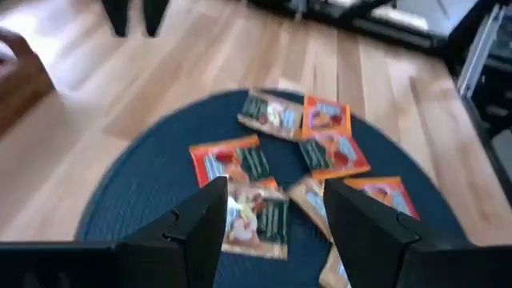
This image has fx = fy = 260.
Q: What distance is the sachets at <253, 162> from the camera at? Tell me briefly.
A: About 27.8cm from the camera.
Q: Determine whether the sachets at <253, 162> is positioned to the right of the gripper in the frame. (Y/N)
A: N.
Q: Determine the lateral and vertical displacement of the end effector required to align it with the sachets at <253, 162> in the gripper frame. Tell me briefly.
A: The gripper should go 1.6cm left and 5.6cm down.
